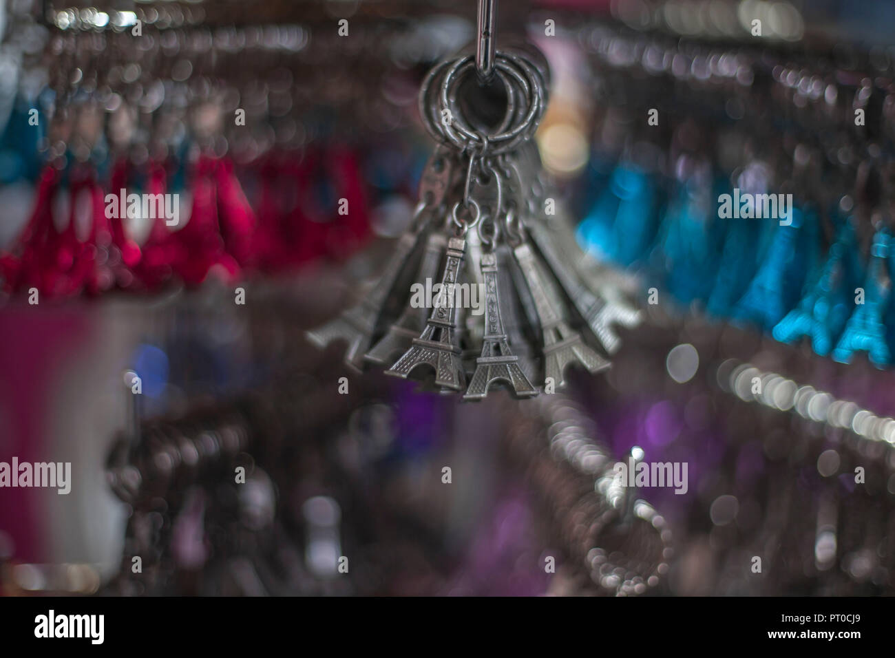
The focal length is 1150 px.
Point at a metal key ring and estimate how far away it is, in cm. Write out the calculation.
Pixel: (509, 133)
Opposite edges: (442, 106), (540, 102)
Size in pixels = √((540 - 442)² + (106 - 102)²) = 98 px
True size ≈ 2.4 cm
Depth = focal length × true size / size in pixels = 1150 × 2.4 / 98 = 28.2 cm
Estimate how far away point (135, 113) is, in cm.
40.5
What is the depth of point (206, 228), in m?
0.391
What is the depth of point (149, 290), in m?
0.377
